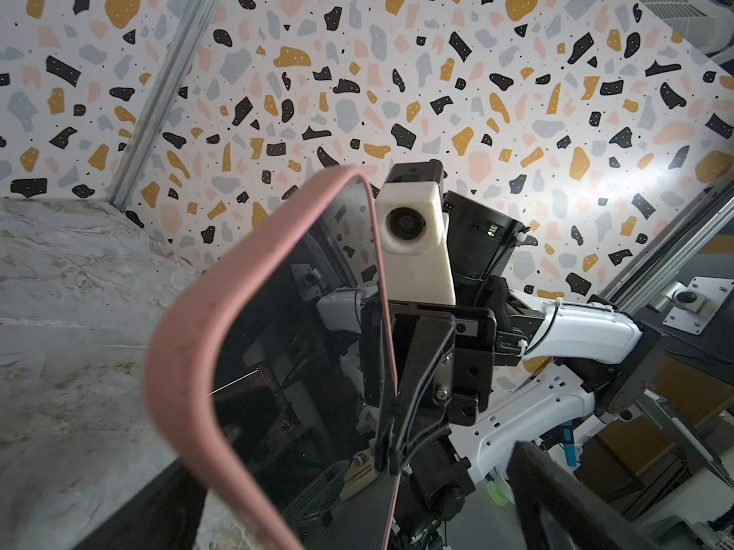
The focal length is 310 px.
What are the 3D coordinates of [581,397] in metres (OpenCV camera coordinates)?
(0.280, 0.150, 0.406)

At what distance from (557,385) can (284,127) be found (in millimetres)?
672

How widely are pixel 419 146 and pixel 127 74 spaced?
1.877ft

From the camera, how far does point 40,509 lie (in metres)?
0.23

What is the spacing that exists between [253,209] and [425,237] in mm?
620

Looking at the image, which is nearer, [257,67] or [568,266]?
[257,67]

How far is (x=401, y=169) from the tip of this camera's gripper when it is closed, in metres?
0.14

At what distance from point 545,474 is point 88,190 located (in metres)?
0.85

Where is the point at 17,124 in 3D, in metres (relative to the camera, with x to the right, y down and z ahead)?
(-0.523, -0.210, 0.456)

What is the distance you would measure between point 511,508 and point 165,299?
2.871 ft

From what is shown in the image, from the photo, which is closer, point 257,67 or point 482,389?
point 482,389

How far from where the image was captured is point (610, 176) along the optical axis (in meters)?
0.69

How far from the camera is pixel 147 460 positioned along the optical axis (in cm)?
31.0

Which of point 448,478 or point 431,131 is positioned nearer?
point 448,478

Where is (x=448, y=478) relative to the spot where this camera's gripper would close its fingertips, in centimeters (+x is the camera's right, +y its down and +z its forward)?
(10.9, 19.0, 29.9)

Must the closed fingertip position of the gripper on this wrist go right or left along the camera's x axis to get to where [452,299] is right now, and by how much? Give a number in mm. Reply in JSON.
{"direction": "right", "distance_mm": 57}

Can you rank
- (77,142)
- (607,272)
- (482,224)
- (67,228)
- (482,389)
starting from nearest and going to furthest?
(482,389)
(482,224)
(67,228)
(77,142)
(607,272)

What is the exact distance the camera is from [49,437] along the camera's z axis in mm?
271

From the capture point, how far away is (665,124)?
674 millimetres

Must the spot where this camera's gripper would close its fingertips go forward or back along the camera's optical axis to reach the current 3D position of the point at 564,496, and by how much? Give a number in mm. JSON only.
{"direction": "back", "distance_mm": 23}

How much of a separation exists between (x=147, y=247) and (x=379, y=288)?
0.67 meters

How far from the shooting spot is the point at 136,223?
712 millimetres

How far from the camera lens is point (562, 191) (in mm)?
698

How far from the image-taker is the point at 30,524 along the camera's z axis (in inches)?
8.72

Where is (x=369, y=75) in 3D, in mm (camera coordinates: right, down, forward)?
(5, -387, 664)

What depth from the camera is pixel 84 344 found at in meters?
0.36

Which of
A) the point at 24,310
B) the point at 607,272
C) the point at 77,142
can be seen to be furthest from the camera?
the point at 607,272
